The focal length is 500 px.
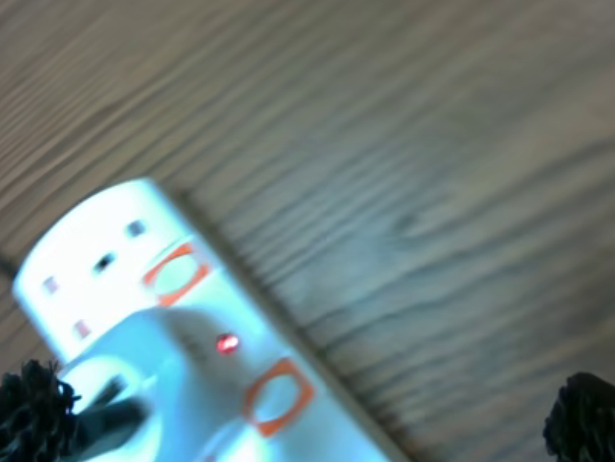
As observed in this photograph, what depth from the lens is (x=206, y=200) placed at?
203 mm

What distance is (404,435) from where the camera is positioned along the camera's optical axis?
0.552ft

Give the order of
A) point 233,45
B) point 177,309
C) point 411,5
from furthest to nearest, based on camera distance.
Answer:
point 233,45 > point 411,5 > point 177,309

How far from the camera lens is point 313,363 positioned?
6.67 inches

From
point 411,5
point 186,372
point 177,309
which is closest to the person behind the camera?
point 186,372

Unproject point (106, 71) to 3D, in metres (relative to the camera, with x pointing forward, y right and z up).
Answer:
(0.228, -0.092, 0.073)

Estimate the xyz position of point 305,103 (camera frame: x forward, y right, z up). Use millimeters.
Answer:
(195, 0, 50)

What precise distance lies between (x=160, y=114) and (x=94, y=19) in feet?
0.213

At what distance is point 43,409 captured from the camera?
87mm

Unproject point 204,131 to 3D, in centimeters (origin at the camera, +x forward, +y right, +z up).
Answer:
(20.7, -4.3, 4.2)

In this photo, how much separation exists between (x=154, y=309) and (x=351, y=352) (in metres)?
0.070

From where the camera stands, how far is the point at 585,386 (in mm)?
88

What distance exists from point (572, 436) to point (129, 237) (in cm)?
14.9

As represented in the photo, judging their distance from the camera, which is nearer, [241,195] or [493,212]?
[493,212]

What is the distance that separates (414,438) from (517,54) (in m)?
0.138

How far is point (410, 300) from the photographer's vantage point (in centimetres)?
17.3

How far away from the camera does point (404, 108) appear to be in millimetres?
183

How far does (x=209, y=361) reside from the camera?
0.481 ft

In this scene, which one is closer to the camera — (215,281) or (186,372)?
(186,372)

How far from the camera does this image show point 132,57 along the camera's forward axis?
0.735ft

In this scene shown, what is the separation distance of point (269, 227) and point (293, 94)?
54mm

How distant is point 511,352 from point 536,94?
0.088m

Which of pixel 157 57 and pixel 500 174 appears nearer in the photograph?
pixel 500 174
